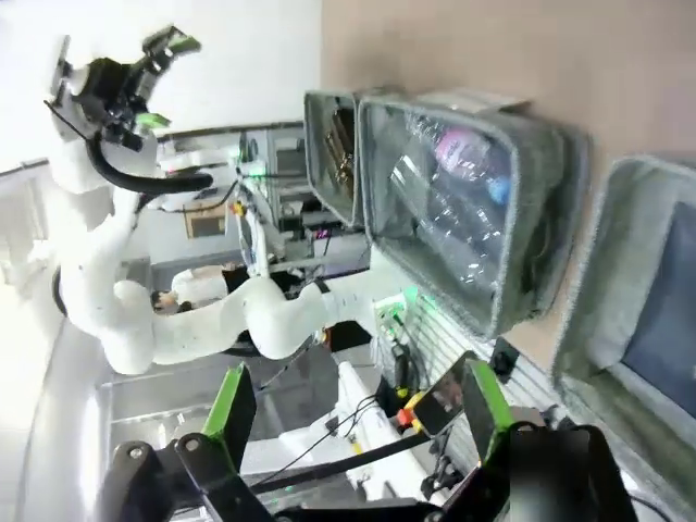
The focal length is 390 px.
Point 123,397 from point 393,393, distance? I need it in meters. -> 3.268
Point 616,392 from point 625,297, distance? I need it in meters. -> 0.089
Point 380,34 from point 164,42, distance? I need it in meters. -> 0.398
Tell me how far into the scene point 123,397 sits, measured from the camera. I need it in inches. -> 127.0
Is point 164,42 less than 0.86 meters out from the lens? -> Yes
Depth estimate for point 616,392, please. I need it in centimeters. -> 29.4
